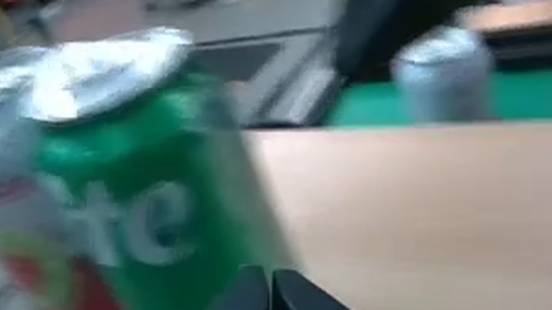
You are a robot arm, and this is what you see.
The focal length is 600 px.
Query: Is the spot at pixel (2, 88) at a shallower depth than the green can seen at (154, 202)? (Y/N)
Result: N.
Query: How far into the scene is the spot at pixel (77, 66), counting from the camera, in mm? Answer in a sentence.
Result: Relative to the camera, the spot at pixel (77, 66) sits at a depth of 183 millimetres.
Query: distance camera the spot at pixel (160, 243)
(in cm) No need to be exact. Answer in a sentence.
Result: Looking through the camera, the spot at pixel (160, 243) is about 17 centimetres away.
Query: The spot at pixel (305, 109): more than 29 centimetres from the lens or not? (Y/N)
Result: Y.
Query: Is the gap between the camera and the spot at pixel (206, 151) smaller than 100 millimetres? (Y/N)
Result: N.
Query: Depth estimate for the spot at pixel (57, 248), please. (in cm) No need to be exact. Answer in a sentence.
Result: The distance from the camera to the spot at pixel (57, 248) is 21 centimetres.
